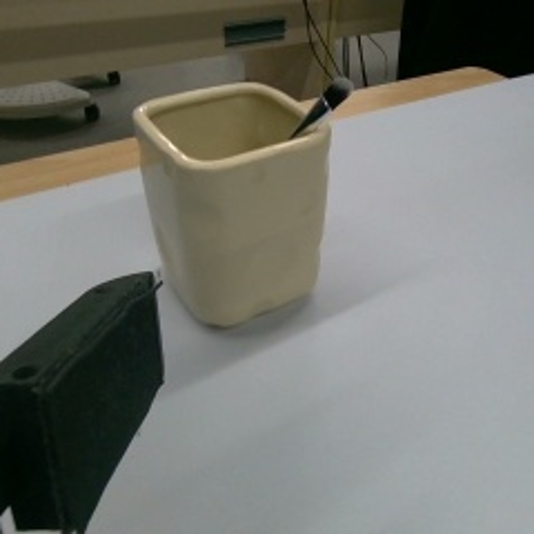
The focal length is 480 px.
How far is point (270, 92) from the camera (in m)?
0.27
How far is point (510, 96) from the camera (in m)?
0.58
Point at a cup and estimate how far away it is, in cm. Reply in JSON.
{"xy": [232, 176], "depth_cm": 20.9}
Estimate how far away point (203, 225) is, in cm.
22.1
